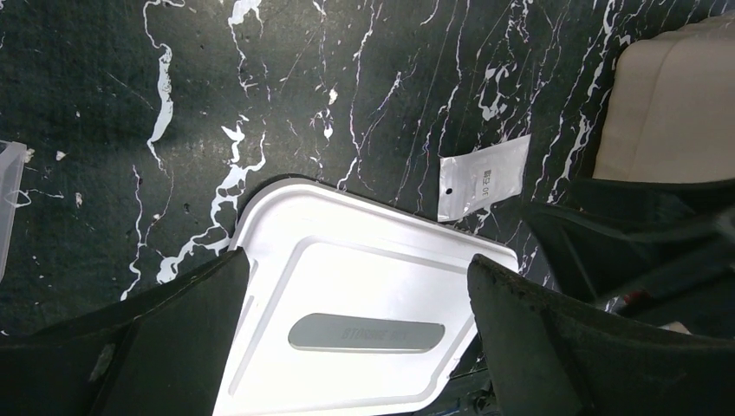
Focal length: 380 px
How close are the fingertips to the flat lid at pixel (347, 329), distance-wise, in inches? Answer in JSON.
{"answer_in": 6.9}
